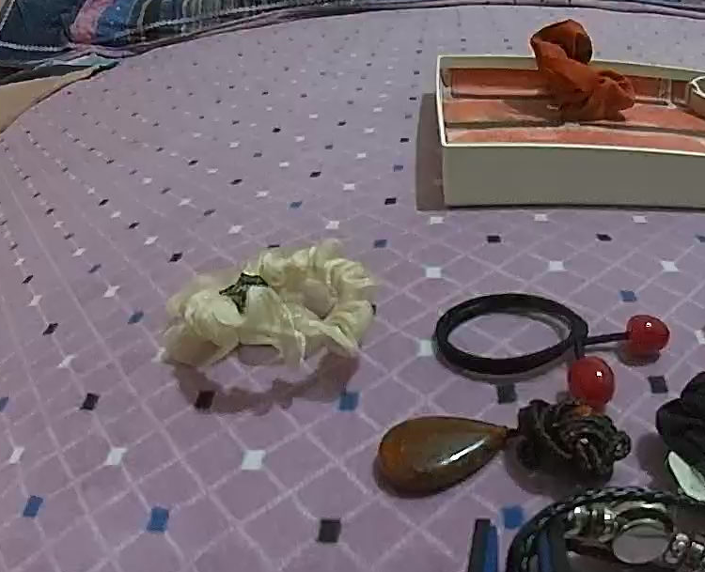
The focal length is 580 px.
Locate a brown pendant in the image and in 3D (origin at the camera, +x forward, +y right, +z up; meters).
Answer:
(432, 457), at (0.158, 0.022, -0.049)

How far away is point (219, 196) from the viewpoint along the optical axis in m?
0.356

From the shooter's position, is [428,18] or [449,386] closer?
[449,386]

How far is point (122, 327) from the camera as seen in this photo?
0.247 m

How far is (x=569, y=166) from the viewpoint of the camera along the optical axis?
27.6cm

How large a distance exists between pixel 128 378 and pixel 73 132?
514mm

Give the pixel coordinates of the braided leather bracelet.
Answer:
(664, 564)

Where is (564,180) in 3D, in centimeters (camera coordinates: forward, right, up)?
(28.1, 10.6, 5.7)

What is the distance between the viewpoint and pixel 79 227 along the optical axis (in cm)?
36.0

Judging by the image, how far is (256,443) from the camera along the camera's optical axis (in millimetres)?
181

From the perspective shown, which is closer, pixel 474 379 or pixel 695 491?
pixel 695 491

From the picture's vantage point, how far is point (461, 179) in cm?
28.9

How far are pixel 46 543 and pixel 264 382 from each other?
97 mm

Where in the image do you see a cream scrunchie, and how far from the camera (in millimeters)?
(273, 316), 179 millimeters

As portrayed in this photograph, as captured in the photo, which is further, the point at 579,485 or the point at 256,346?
the point at 256,346

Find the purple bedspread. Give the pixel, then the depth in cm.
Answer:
(40, 518), 16.6 cm

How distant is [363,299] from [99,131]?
0.518 metres

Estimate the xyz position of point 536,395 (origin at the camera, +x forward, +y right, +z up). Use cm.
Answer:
(17.9, 6.0, -3.6)

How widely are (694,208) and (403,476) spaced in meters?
0.232

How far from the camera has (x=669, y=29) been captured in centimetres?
81.3

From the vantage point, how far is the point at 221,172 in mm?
394
